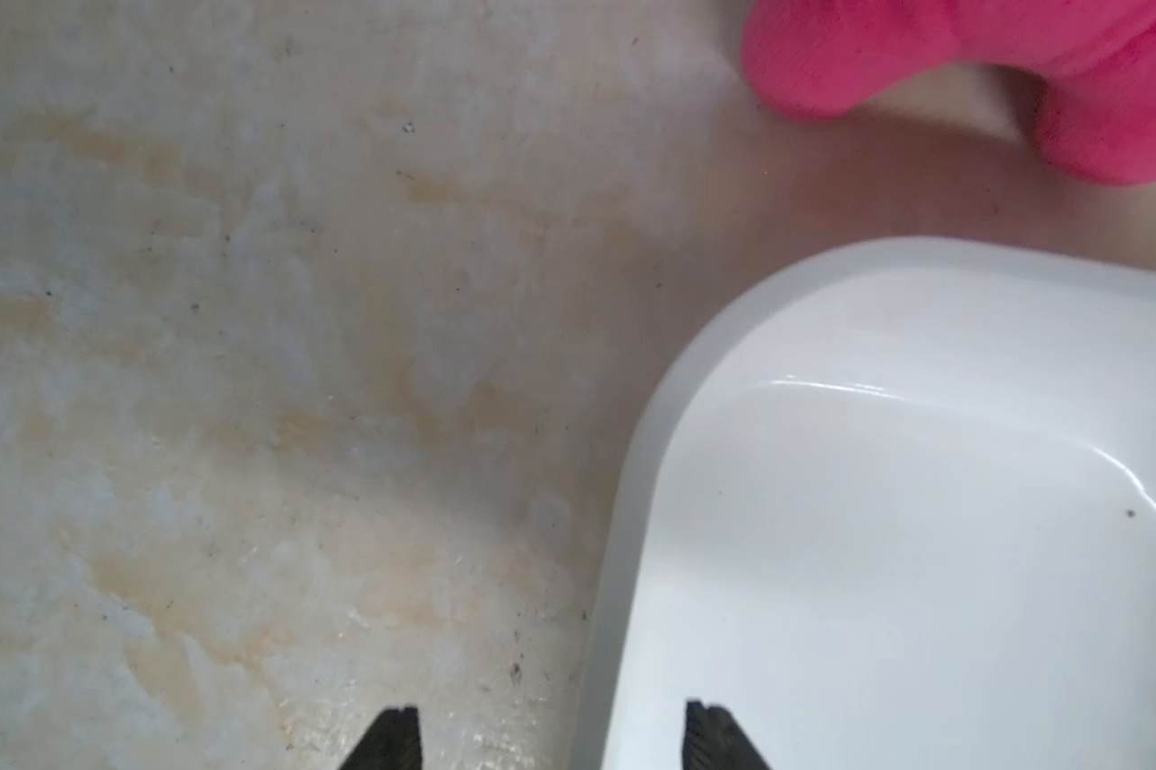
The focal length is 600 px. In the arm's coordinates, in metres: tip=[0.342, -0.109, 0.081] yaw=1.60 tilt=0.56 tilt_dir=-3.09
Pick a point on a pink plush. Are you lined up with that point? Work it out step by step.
Pink plush: at (1078, 14)
Going straight down, the gripper lands at: (569, 620)
Gap right in the image ≈ 0.092 m
Gap up in the image ≈ 0.115 m
Image right, in the arm's axes = (cos(yaw), sin(yaw)) = (cos(1.60), sin(1.60)) = (-0.029, 1.000)
Image up, in the arm's axes = (-sin(yaw), cos(yaw)) = (-1.000, -0.029)
Move = gap right * image right + gap up * image up = 0.092 * (-0.029, 1.000) + 0.115 * (-1.000, -0.029) = (-0.118, 0.089) m
Target = tip + move = (0.342, -0.109) + (-0.118, 0.089) = (0.224, -0.020) m
Length of the move = sqrt((-0.118)^2 + 0.089^2) = 0.148 m
Lined up (within 0.02 m)? 0.148 >= 0.02, so no
